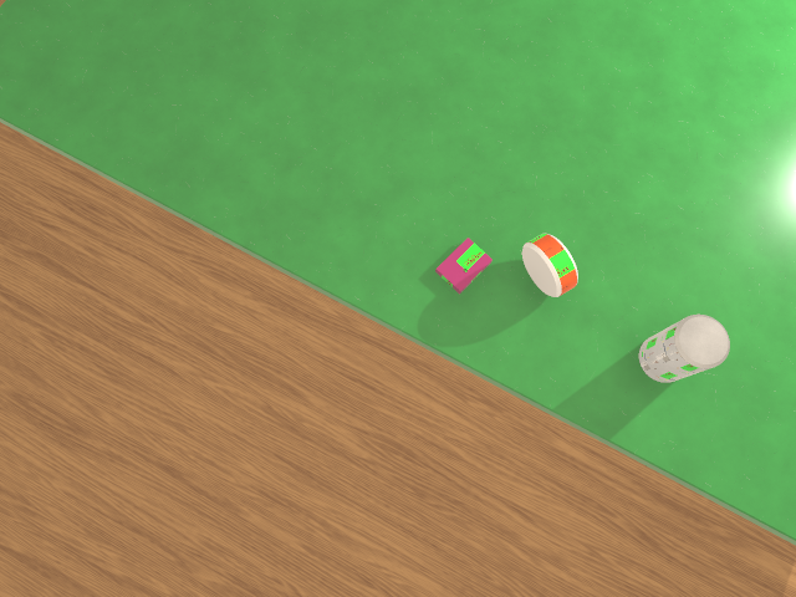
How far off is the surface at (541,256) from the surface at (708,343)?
Roughly 0.22 metres
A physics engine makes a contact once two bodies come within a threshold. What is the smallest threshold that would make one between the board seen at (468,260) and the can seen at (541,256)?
Roughly 0.04 metres
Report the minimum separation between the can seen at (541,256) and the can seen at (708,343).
Roughly 0.12 metres
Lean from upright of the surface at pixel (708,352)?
Roughly 90°
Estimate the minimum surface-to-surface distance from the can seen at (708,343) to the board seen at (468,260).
Roughly 0.23 metres
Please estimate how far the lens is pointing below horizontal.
Roughly 74°
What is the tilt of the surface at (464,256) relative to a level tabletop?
Roughly 0°
